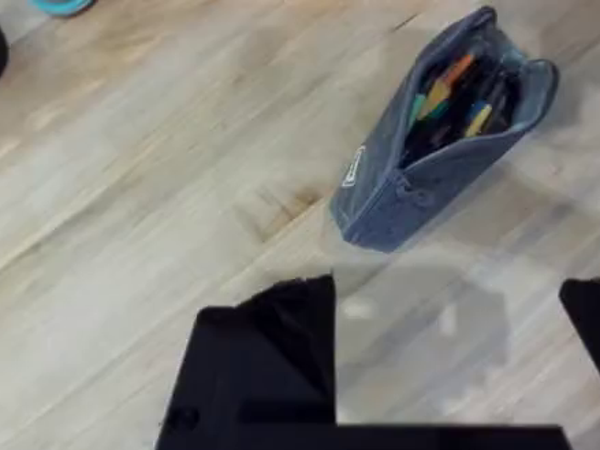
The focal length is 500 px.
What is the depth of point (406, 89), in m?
0.393
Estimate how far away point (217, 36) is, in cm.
50.1
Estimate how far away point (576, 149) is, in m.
0.484
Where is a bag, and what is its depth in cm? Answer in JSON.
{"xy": [395, 192], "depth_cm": 39.8}
